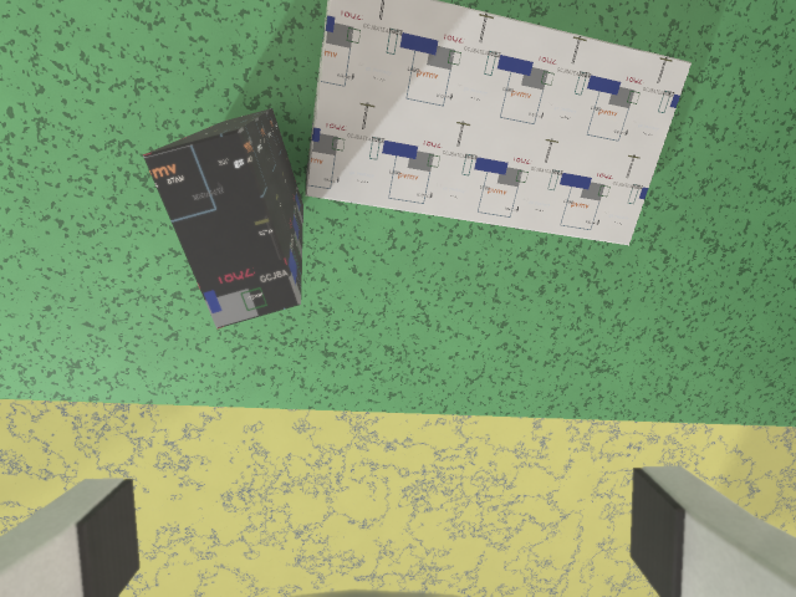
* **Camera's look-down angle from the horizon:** 67°
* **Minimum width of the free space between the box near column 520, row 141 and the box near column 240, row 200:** 0.2 inches
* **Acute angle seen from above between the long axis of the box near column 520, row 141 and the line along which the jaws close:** 12°
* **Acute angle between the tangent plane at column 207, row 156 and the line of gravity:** 90°
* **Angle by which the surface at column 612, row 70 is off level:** 0°
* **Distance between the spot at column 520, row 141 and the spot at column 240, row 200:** 7.0 inches
